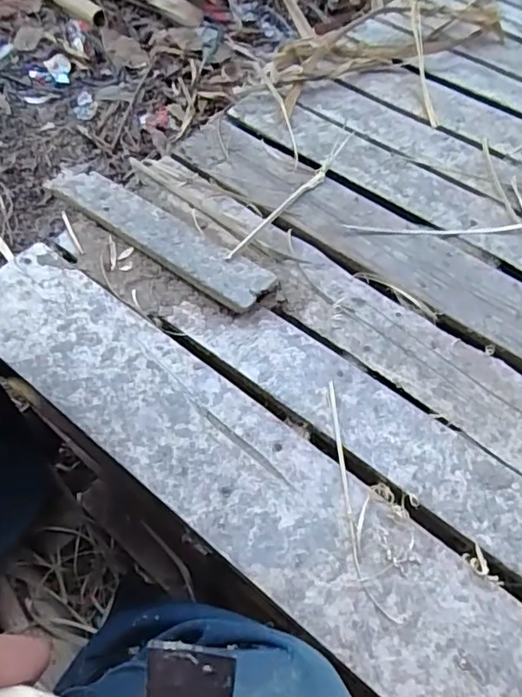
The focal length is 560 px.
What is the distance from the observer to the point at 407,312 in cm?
57.7

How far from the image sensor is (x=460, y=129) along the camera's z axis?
0.739 metres

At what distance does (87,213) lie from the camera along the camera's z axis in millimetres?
618

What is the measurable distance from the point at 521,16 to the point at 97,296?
823 millimetres

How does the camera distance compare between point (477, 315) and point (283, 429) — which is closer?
point (283, 429)

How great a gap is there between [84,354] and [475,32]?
766 mm

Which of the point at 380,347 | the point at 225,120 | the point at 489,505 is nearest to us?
the point at 489,505

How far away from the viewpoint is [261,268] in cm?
58.5

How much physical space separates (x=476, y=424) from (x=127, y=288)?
364 mm

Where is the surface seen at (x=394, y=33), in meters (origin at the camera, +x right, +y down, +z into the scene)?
(0.204, -0.481, 0.854)

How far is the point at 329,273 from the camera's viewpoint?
23.61 inches

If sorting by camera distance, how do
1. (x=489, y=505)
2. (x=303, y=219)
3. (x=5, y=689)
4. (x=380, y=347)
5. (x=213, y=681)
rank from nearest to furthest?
(x=213, y=681) < (x=5, y=689) < (x=489, y=505) < (x=380, y=347) < (x=303, y=219)

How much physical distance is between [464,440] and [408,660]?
0.610 ft

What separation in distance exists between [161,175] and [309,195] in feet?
0.586

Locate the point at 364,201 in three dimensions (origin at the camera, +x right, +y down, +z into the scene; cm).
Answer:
(12.2, -17.2, 65.7)

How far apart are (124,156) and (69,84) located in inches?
10.36

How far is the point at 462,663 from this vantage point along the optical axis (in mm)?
399

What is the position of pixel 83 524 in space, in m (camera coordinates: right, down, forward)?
(-0.228, 0.226, 0.720)

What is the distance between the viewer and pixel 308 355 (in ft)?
1.776

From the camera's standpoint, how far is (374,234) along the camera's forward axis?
2.065 ft

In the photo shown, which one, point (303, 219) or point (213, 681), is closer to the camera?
point (213, 681)

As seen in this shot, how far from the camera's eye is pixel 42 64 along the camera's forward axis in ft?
4.171

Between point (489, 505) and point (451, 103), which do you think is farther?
point (451, 103)
